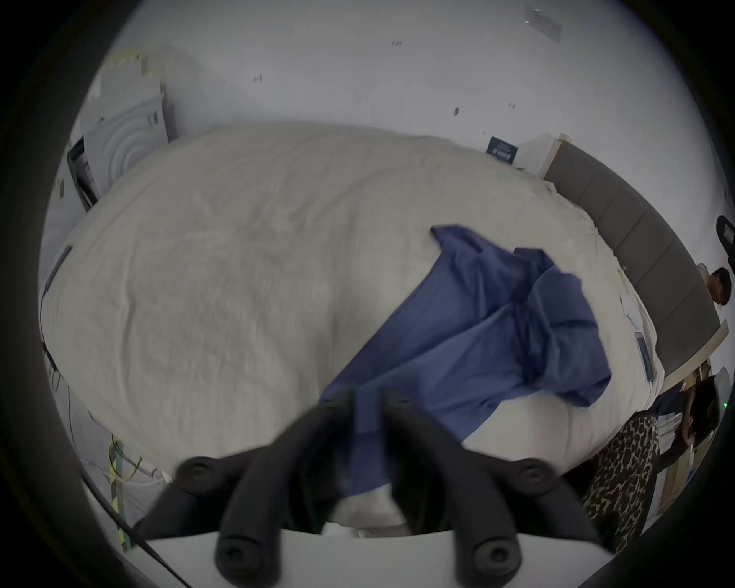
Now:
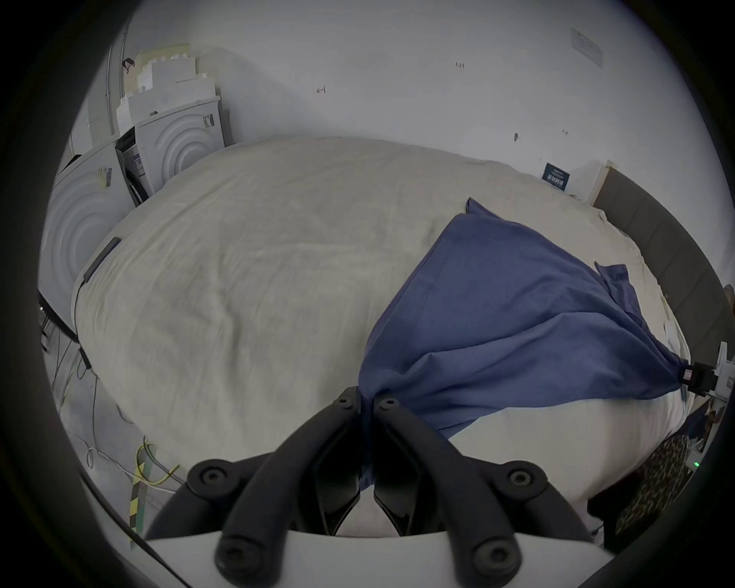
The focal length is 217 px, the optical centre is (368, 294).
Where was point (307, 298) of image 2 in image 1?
[178, 279]
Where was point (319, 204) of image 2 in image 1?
[215, 193]
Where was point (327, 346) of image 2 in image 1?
[182, 316]
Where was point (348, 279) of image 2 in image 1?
[211, 259]
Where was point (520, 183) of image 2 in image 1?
[451, 155]
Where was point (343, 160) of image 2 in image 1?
[259, 147]
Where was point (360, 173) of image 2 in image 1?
[267, 158]
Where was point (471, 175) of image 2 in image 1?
[391, 148]
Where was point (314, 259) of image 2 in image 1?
[192, 245]
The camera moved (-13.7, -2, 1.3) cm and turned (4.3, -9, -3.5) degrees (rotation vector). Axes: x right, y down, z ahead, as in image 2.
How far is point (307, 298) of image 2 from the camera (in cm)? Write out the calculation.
Match in image 1: (178, 279)
Lens distortion: too large to triangulate
Depth by eye ≈ 22.6 cm
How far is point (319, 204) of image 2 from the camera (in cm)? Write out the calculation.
Match in image 1: (215, 193)
Lens distortion: too large to triangulate
Depth by eye ≈ 35.6 cm
